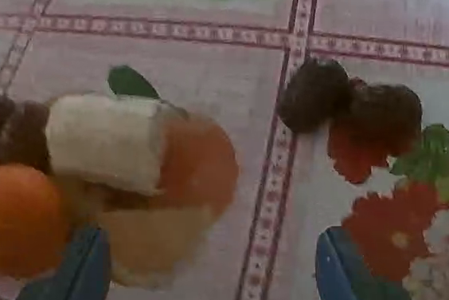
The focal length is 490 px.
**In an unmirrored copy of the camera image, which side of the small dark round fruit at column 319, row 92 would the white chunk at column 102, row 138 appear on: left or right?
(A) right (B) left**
(B) left

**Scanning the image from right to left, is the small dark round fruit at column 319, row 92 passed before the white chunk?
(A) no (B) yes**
(B) yes

